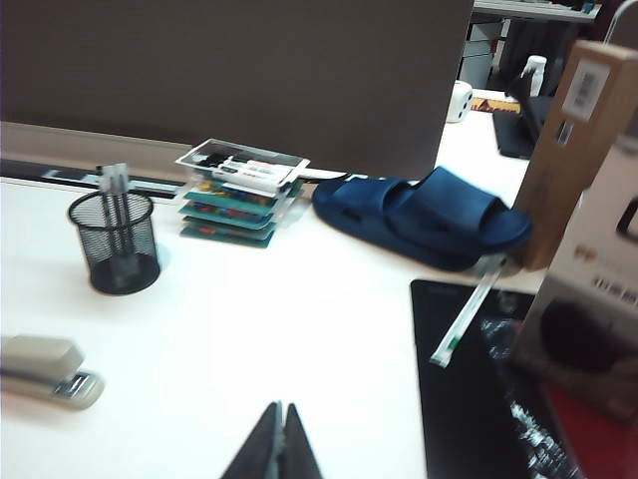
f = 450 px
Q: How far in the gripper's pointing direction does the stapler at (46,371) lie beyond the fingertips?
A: About 210 mm.
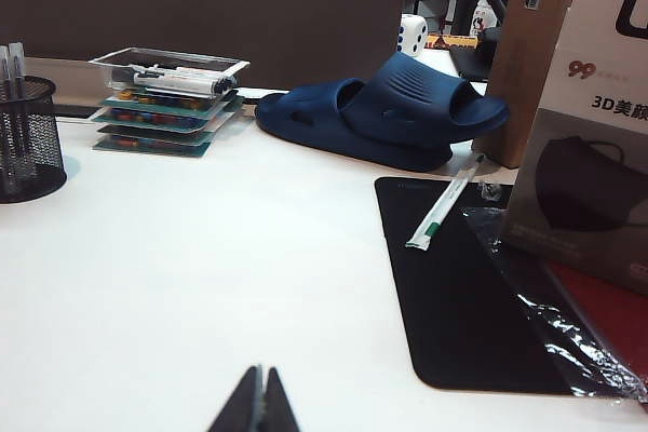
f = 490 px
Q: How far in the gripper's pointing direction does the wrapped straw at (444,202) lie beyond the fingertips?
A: About 347 mm.
